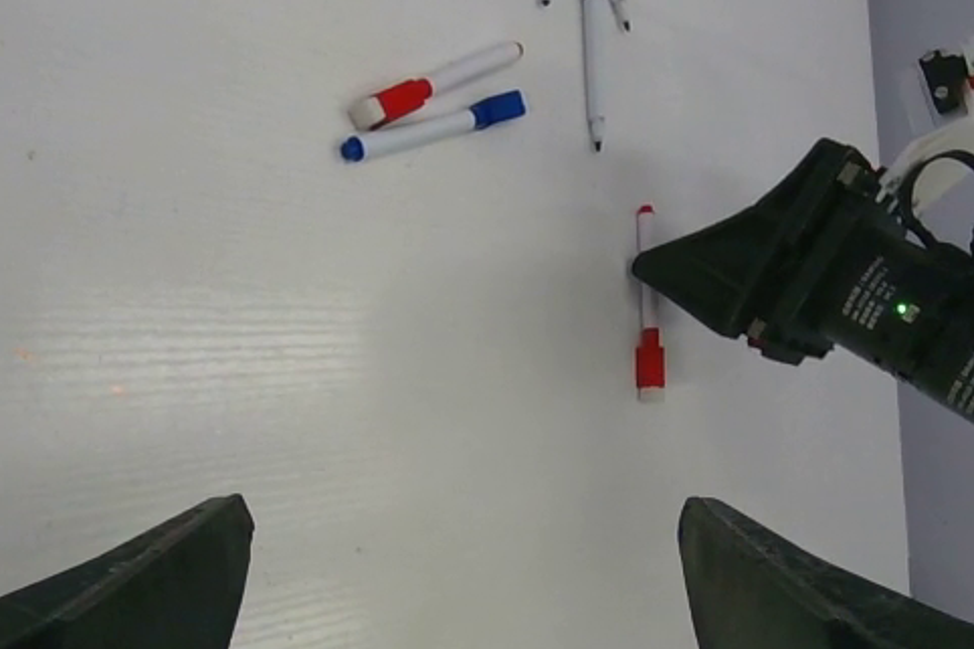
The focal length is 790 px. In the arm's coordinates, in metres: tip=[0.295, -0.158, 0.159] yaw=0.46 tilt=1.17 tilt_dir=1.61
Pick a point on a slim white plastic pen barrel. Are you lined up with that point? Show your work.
Slim white plastic pen barrel: at (504, 108)
Going straight down, the gripper lands at: (161, 513)
Error right in the image ≈ 0.142 m
Error up in the image ≈ 0.184 m
Image right, in the arm's axes = (cos(yaw), sin(yaw)) = (cos(0.46), sin(0.46)) = (0.896, 0.444)
Image up, in the arm's axes = (-sin(yaw), cos(yaw)) = (-0.444, 0.896)
Move = error right × image right + error up × image up = 0.142 × (0.896, 0.444) + 0.184 × (-0.444, 0.896) = (0.046, 0.228) m
New position = tip + move = (0.295, -0.158) + (0.046, 0.228) = (0.341, 0.070) m
Distance to move = √(0.046² + 0.228²) = 0.233 m
Lined up (within 0.02 m)? 0.233 ≥ 0.02, so no
